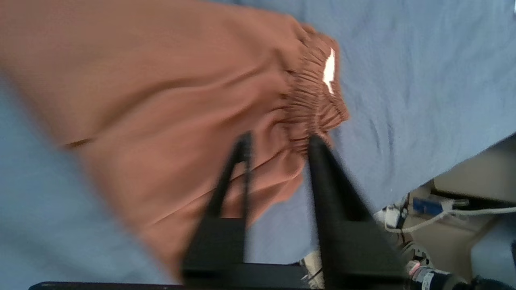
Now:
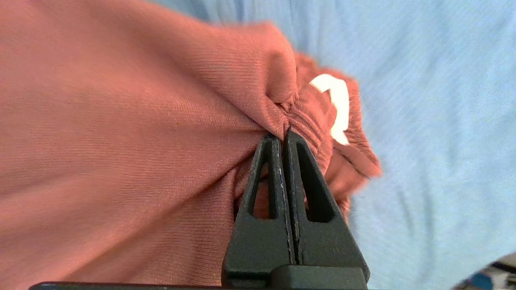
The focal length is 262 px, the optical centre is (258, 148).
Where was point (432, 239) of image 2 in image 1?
[393, 155]
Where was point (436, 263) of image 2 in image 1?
[395, 171]
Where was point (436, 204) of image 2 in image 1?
[395, 130]
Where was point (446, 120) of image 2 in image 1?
[403, 67]
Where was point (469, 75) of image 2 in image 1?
[421, 32]
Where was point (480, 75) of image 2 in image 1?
[428, 32]
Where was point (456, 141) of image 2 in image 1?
[410, 83]
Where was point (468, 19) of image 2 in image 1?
out of view
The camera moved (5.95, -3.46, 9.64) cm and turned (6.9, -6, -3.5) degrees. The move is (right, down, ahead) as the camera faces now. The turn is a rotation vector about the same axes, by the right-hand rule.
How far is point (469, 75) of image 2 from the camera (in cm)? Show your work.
Match in image 1: (421, 32)
Lens distortion: small
With the camera's turn undone = (421, 32) rotated by (-6.9, 6, 3.5) degrees = (460, 72)
Shift in x = 460 - 469 = -9 px, too small to triangulate
Depth by eye ≈ 37.1 cm
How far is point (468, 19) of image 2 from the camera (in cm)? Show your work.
Match in image 1: out of view, so can't triangulate
Depth by eye ≈ 37.8 cm
